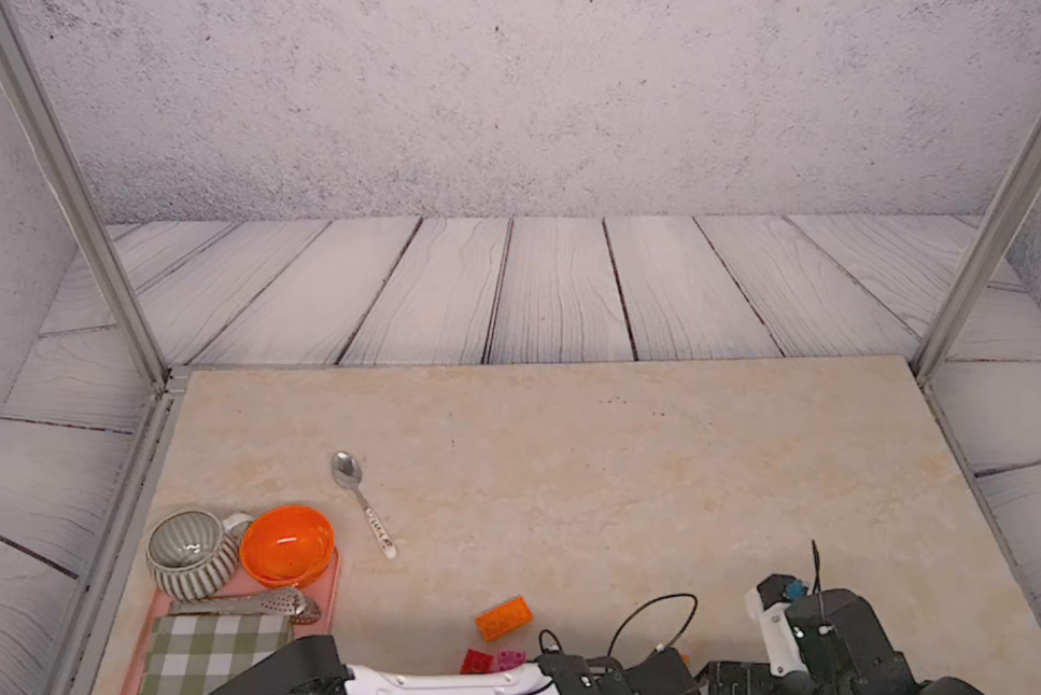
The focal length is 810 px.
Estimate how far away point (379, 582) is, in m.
1.01
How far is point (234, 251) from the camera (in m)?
1.12
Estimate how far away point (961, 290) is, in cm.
114.3
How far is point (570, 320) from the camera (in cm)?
121.1
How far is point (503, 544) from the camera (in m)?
1.04
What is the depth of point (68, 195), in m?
1.01
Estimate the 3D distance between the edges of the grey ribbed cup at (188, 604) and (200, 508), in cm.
12.0
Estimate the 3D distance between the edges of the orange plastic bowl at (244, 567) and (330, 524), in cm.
11.2
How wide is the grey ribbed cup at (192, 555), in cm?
12.4
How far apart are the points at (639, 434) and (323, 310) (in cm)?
49.7
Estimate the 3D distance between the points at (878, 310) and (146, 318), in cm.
108.4
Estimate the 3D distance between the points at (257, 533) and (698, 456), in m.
0.59
